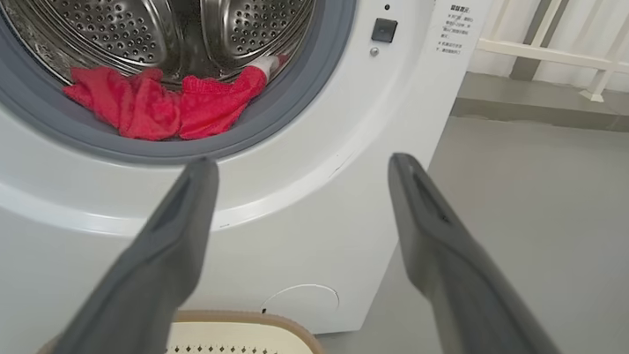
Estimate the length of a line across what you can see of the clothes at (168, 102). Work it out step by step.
Physical span: about 16.7 cm
Edges: (80, 104), (251, 101)
Apparent span = sqrt((251 - 80)^2 + (104 - 101)^2) = 171 px
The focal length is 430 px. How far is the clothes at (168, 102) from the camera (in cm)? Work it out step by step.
Depth = focal length * physical span / apparent span = 430 * 16.7 / 171 = 42.0 cm
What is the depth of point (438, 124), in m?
0.460
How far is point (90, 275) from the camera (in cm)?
45.0
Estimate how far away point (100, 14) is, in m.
0.691
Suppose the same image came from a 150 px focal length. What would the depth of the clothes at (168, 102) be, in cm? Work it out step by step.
Depth = focal length * physical span / apparent span = 150 * 16.7 / 171 = 14.6 cm
